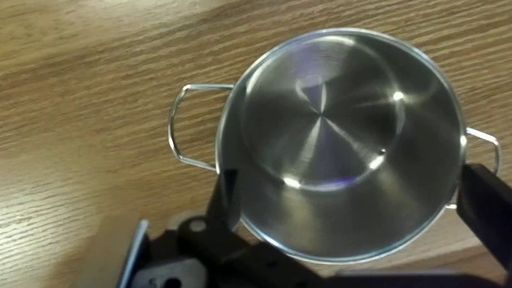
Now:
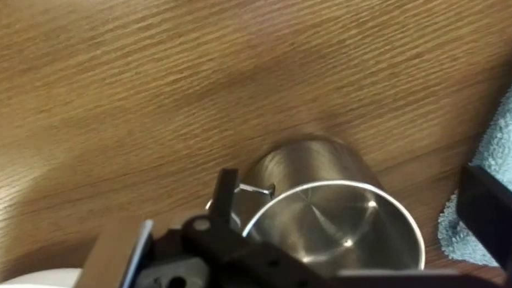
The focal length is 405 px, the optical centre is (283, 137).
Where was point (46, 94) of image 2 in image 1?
[117, 156]
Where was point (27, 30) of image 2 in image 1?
[109, 93]
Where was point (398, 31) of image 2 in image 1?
[483, 121]
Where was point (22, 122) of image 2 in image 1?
[89, 181]
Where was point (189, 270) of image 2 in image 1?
on the gripper
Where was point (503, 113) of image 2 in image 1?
out of view
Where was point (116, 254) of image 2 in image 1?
on the gripper
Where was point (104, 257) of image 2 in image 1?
on the gripper
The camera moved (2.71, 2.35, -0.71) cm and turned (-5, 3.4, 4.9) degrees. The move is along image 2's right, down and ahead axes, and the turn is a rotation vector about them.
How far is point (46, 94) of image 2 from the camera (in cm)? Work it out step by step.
Same point in image 1: (117, 156)
Lens distortion: small
With the camera's turn undone = (117, 156) rotated by (5, -3.4, -4.9) degrees = (89, 136)
Shift in x = 89 − 46 = 43 px
Pixels from centre = 89 − 283 = -194 px
Depth = (focal length × move right − pixels from centre × move ahead) / shift = (405 × 2.71 − (-194) × (-0.71)) / 43 = (1097.55 − 137.74) / 43 = 959.81 / 43 = 22.3 cm
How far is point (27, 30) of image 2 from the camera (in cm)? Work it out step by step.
Same point in image 1: (109, 93)
Lens distortion: small
With the camera's turn undone = (109, 93) rotated by (5, -3.4, -4.9) degrees = (73, 72)
Shift in x = 73 − 27 = 46 px
Pixels from centre = 73 − 283 = -210 px
Depth = (focal length × move right − pixels from centre × move ahead) / shift = (405 × 2.71 − (-210) × (-0.71)) / 46 = (1097.55 − 149.1) / 46 = 948.45 / 46 = 20.6 cm
